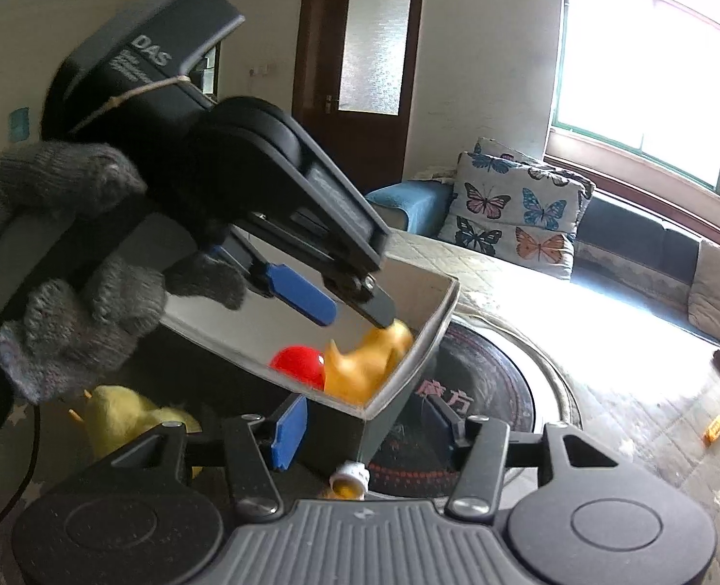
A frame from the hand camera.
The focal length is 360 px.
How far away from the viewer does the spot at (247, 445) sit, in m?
0.076
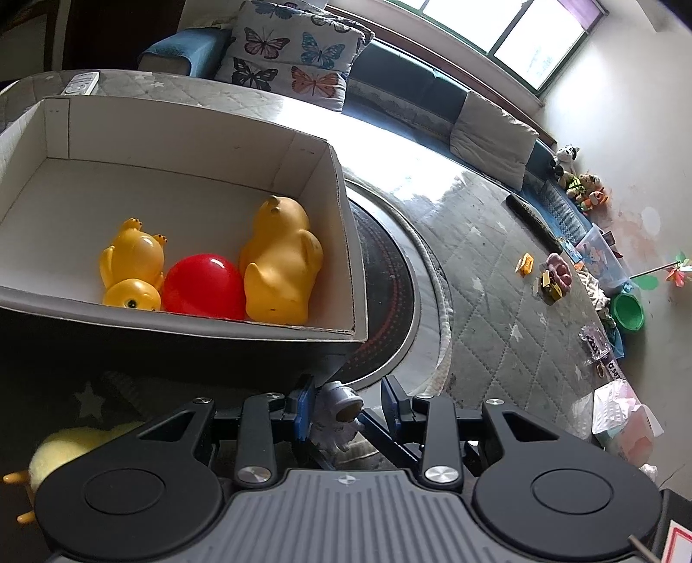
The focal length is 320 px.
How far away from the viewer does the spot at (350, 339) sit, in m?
0.145
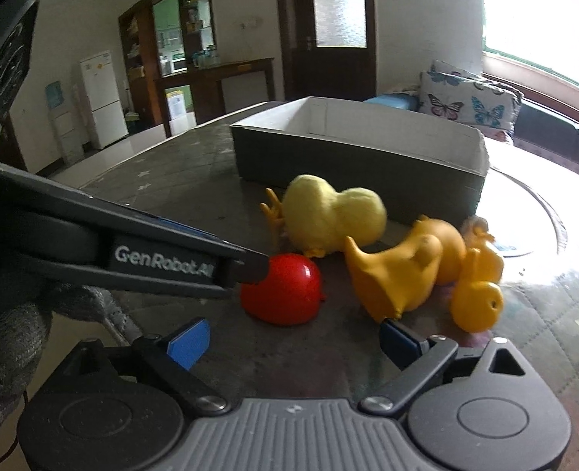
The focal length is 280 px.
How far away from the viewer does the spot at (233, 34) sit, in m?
2.266
